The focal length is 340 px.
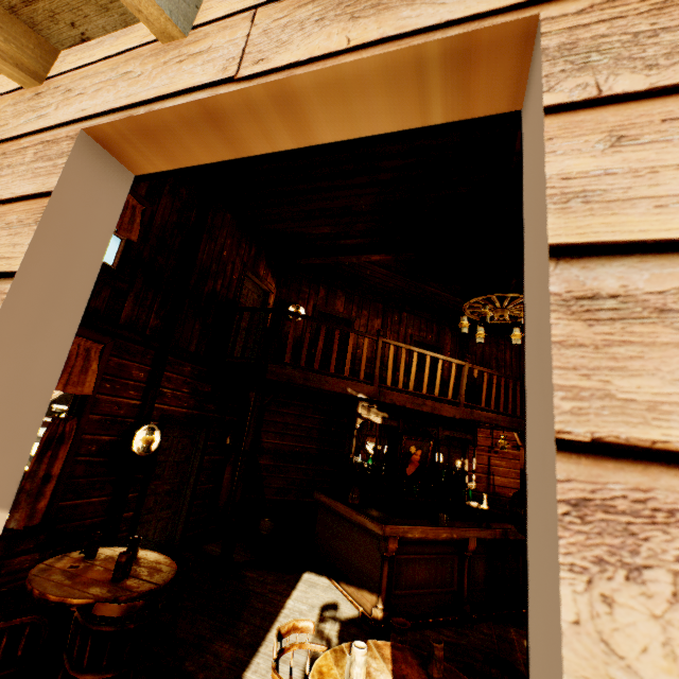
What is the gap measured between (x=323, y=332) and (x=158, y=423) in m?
3.11

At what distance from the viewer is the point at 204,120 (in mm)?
981

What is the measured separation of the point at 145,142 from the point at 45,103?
503 millimetres

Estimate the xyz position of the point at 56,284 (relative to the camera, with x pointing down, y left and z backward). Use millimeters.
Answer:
(-166, 857, -1029)

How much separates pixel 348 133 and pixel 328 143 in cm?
11

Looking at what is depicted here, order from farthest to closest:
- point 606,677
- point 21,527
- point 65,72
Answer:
point 21,527 → point 65,72 → point 606,677

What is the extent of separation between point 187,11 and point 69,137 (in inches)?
21.1

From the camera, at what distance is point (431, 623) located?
14.6 ft

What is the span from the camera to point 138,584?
2.74 m

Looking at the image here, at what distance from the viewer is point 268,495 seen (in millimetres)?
7387

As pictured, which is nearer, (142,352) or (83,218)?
(83,218)

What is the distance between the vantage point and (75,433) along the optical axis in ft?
13.3

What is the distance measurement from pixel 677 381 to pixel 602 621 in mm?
283

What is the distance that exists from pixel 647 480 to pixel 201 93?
4.02 feet

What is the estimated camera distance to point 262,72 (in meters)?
0.86

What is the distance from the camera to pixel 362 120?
35.8 inches

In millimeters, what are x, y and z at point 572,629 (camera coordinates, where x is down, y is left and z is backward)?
(315, -253, -368)

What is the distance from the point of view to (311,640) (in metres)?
3.73

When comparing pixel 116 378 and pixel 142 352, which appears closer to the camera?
pixel 116 378

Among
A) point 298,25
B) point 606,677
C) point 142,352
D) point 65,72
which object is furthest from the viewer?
point 142,352

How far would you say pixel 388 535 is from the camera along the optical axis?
4.28 meters

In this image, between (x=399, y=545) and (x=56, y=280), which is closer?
(x=56, y=280)

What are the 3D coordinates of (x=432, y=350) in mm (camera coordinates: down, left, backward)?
(341, -2845, -10406)
